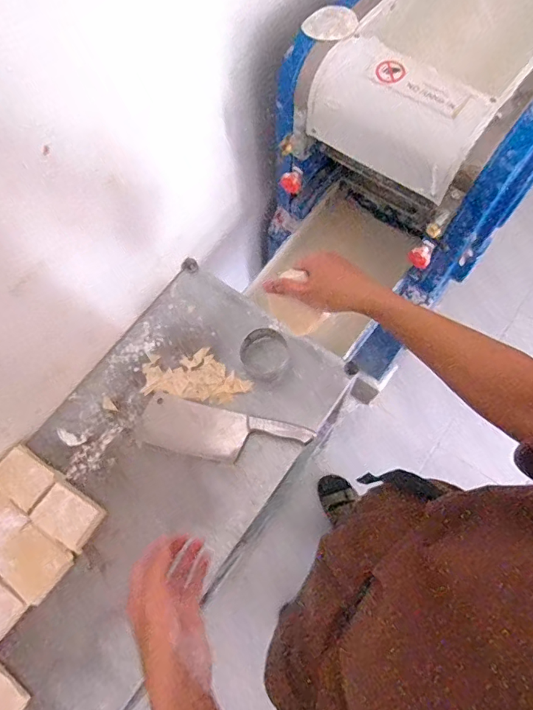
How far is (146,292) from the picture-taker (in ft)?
2.669

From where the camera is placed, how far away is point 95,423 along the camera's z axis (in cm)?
76.8

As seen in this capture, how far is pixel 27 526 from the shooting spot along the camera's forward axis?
69.1 cm

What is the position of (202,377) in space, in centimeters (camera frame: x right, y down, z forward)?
(-11.2, 4.0, 78.8)

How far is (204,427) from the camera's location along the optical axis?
75.2 centimetres

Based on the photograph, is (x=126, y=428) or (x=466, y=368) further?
(x=126, y=428)

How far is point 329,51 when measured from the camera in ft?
2.051

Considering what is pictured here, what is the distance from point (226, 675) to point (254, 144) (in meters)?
1.369

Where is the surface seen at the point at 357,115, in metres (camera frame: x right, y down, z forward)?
(0.127, -0.336, 0.627)

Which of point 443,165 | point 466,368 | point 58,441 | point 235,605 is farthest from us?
point 235,605

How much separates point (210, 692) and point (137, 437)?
0.433 m

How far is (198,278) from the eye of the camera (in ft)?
2.781

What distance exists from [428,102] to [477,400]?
394 millimetres

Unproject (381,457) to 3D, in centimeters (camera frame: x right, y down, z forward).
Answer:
(35.9, 31.9, 139.3)

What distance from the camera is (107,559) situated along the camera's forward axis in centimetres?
69.9

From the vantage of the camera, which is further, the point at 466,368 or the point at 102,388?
the point at 102,388

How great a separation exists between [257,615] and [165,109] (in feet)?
4.524

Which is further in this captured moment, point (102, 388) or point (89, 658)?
point (102, 388)

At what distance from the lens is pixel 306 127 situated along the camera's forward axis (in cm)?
68.6

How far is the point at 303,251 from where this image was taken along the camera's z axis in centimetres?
95.3

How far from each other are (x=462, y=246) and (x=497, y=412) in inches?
12.99

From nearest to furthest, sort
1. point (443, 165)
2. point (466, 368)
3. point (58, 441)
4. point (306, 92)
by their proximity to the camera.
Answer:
point (466, 368)
point (443, 165)
point (306, 92)
point (58, 441)

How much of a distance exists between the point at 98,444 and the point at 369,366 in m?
0.822
